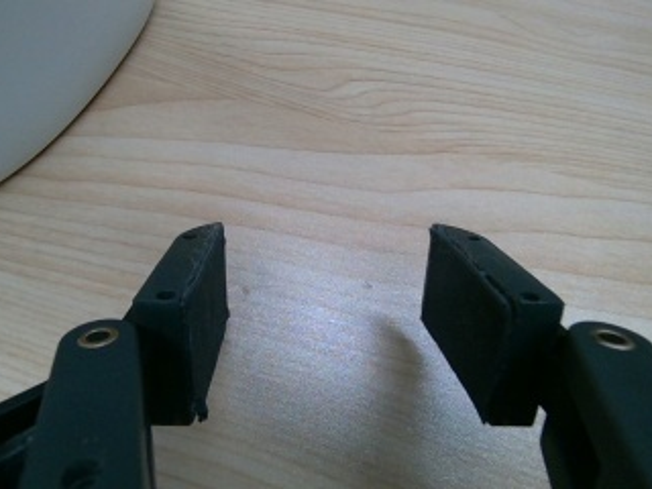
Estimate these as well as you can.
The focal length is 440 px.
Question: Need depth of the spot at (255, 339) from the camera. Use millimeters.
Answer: 114 millimeters

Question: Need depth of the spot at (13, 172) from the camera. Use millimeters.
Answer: 127 millimeters

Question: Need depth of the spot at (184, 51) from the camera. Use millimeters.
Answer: 171 millimeters

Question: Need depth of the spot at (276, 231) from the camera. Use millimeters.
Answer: 132 millimeters

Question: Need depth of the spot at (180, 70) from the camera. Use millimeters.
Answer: 165 millimeters

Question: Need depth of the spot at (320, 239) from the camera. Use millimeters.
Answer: 133 millimeters

